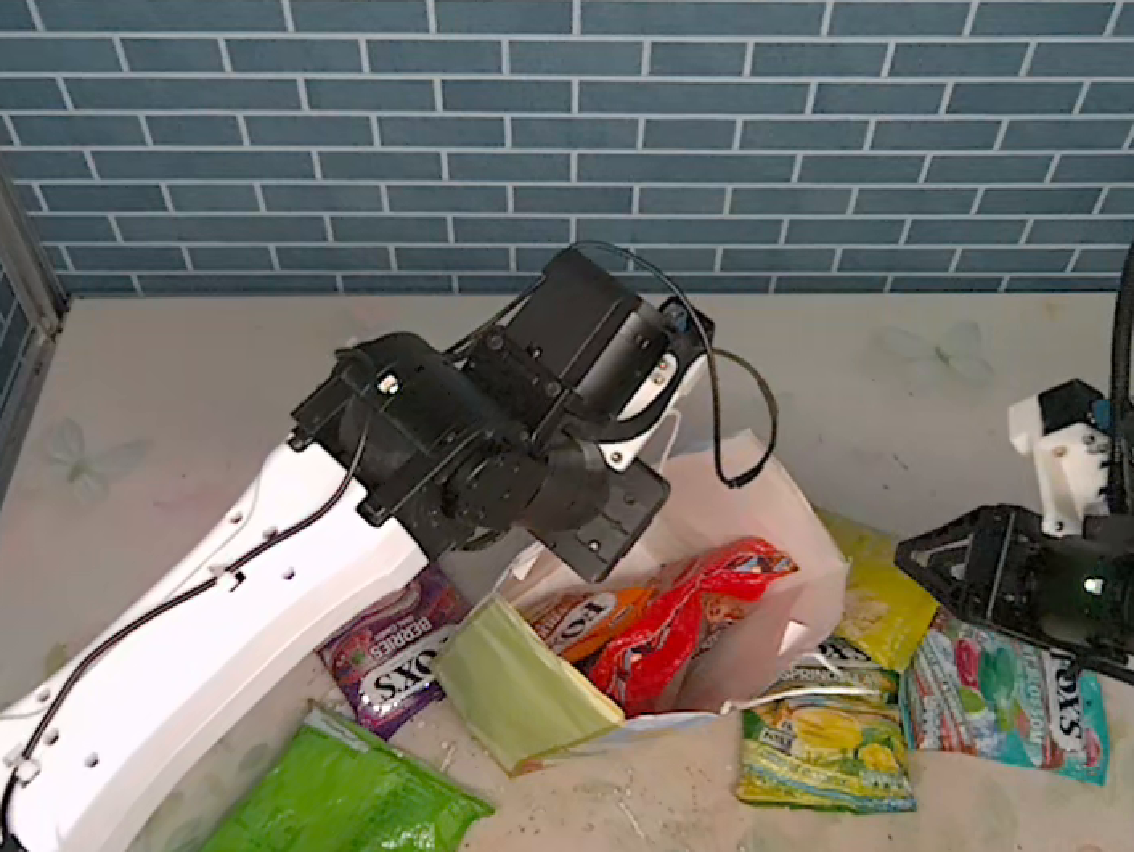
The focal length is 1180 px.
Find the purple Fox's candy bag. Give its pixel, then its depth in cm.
(387, 664), 94.3 cm
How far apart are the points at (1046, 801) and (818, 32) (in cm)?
65.8
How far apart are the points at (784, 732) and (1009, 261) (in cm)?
60.2
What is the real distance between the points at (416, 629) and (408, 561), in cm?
50.9
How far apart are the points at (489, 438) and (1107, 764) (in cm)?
69.6
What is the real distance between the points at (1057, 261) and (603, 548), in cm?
83.6
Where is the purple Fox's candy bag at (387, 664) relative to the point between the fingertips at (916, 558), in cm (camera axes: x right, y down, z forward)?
-35.8, 11.2, 21.4
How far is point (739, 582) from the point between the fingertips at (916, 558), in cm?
13.1
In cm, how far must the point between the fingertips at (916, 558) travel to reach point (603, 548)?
22.6
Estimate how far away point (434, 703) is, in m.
0.93
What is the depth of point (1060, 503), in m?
0.65
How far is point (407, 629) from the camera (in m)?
0.96
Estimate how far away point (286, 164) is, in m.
1.13
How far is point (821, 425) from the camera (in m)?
1.13
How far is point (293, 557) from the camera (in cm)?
44.2
